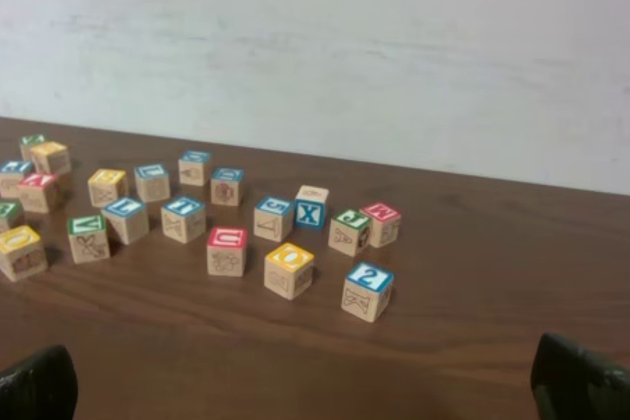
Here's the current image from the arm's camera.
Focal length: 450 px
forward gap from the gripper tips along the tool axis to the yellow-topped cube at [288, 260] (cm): 24.4
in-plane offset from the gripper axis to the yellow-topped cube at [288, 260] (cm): left 0.6, down 11.1
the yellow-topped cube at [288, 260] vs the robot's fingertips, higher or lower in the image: higher
